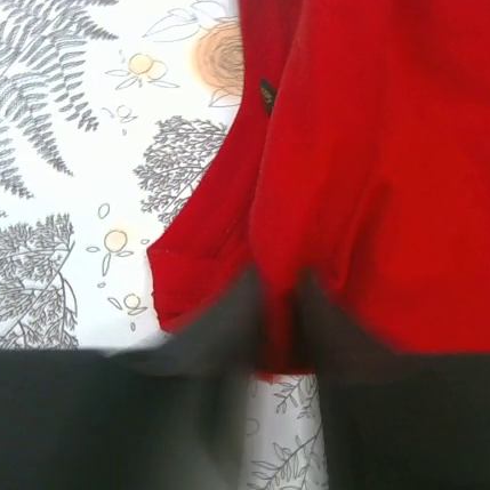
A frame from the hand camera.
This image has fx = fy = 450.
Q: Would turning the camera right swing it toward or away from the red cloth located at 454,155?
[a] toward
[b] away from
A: a
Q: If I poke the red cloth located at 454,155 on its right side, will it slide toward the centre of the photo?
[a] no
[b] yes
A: b
